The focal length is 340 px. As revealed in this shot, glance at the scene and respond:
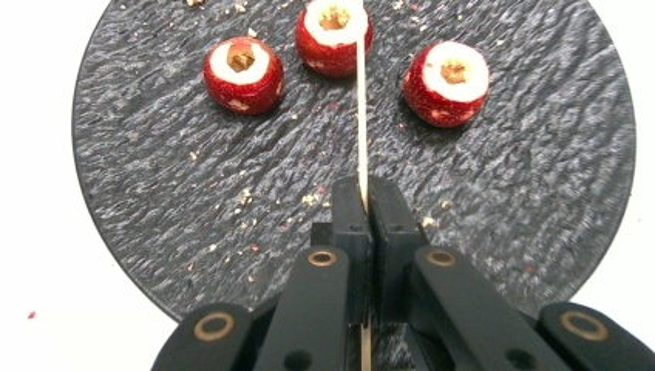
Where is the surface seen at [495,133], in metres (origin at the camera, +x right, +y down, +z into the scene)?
(0.067, -0.021, 0.133)

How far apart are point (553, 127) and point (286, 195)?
107 mm

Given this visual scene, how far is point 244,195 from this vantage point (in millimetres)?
123

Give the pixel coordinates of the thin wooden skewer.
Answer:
[360,116]

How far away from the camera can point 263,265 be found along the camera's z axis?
11.2cm

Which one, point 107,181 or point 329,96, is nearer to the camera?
point 107,181

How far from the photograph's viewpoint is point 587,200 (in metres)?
0.116

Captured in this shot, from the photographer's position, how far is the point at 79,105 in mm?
121

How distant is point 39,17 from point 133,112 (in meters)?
0.092

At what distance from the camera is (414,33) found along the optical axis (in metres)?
0.150

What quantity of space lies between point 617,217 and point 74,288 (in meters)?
0.194

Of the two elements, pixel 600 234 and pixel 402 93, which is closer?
pixel 600 234

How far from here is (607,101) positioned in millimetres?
127

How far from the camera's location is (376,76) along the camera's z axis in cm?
14.4

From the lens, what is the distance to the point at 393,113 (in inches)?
5.45

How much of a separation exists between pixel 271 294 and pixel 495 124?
108 mm

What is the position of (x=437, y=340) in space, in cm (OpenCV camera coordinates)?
(2.1, 3.0, 6.4)
